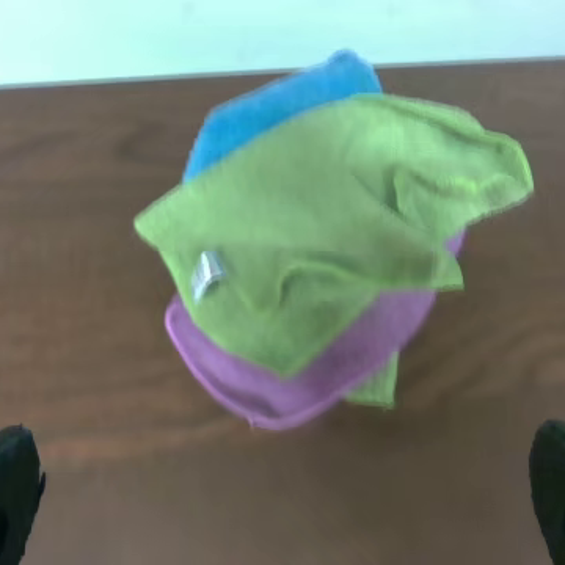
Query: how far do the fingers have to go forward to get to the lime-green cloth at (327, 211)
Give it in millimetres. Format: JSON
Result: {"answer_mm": 212}
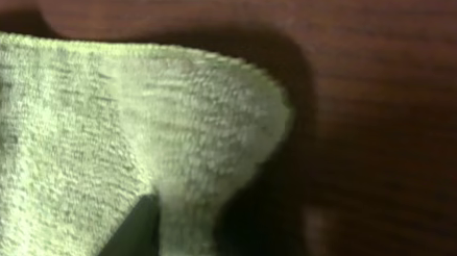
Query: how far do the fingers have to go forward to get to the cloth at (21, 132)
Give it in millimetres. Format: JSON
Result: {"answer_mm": 50}
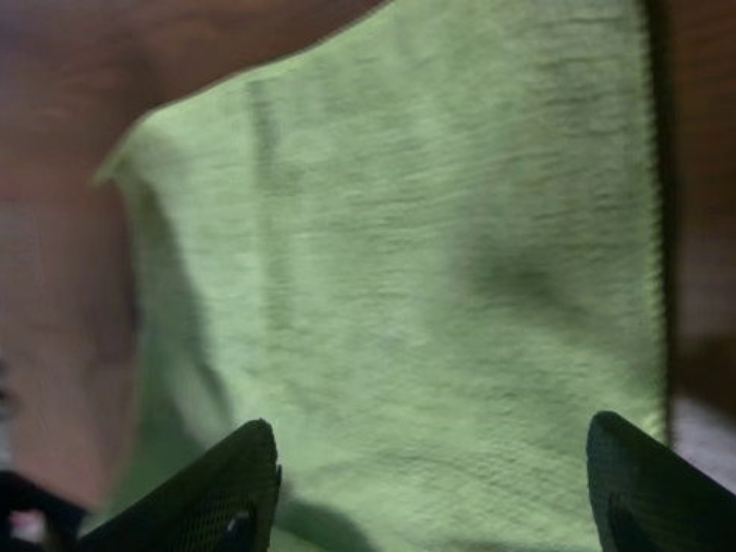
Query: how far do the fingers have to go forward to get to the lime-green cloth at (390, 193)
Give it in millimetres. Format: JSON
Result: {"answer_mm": 83}
